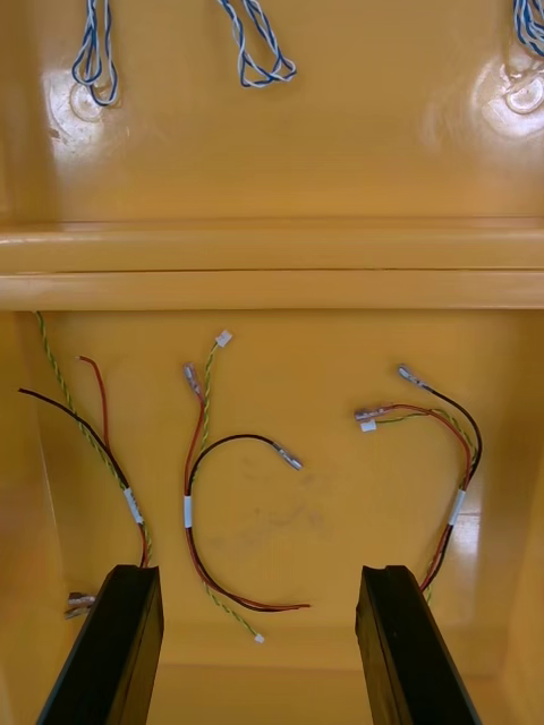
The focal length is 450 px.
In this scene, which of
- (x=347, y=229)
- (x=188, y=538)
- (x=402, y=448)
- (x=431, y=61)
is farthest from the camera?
(x=188, y=538)

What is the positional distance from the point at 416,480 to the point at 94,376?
0.198m

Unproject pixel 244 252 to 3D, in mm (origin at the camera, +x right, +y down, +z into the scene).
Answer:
(-7, -42, 170)

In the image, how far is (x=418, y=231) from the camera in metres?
0.167

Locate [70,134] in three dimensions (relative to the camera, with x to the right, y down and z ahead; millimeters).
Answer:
(-94, -112, 218)

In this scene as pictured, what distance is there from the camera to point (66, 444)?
0.270 m

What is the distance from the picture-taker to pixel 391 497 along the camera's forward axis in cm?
27.0

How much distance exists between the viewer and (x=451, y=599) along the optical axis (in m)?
0.292

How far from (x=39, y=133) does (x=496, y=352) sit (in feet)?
0.858

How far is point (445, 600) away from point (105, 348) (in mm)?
269

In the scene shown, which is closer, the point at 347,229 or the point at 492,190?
the point at 347,229

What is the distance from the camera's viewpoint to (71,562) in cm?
29.6

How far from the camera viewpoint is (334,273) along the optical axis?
0.561 feet

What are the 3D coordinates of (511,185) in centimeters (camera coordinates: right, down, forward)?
(12.2, -8.7, 21.7)

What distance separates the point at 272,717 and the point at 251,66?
0.380 metres

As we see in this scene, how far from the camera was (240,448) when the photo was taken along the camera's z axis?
0.265m

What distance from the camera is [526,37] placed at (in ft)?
0.645

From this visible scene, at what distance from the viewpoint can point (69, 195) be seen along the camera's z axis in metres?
0.226

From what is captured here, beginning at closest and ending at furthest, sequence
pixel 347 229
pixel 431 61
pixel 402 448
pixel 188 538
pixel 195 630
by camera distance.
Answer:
pixel 347 229
pixel 431 61
pixel 402 448
pixel 188 538
pixel 195 630

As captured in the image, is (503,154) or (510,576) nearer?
(503,154)

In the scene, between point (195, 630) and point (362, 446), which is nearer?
point (362, 446)

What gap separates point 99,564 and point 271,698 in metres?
0.149

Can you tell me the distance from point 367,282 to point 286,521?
0.170 metres
